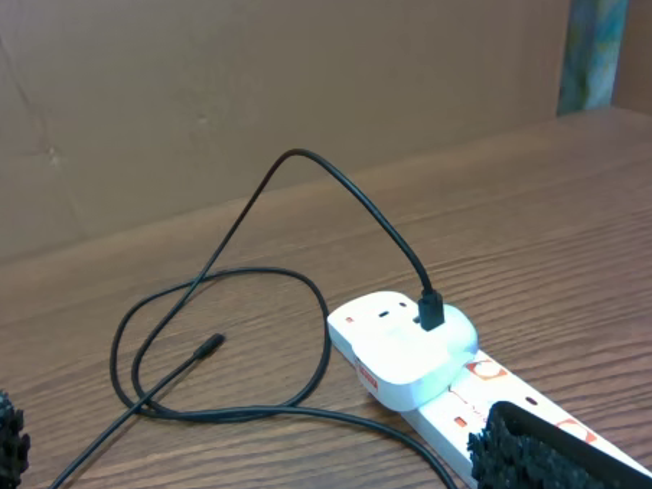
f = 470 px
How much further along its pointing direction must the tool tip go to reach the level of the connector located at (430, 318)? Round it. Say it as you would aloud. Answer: fifteen centimetres
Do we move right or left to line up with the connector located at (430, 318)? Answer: right
